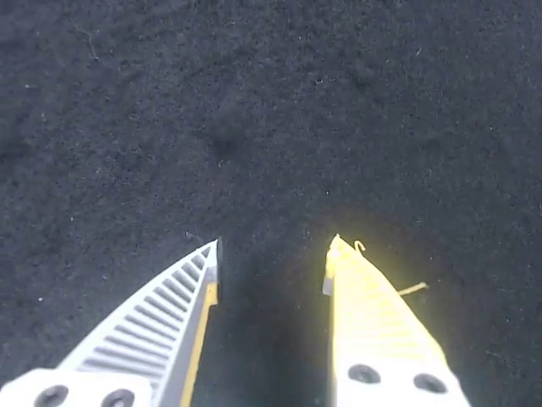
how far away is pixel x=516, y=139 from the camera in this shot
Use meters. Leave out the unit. 0.204
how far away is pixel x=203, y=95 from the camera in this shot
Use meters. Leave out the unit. 0.164
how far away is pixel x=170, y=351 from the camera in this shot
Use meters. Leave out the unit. 0.082
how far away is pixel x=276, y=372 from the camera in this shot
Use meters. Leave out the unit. 0.154
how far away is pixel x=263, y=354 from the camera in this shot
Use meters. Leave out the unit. 0.154
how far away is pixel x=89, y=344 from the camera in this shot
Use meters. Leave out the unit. 0.082
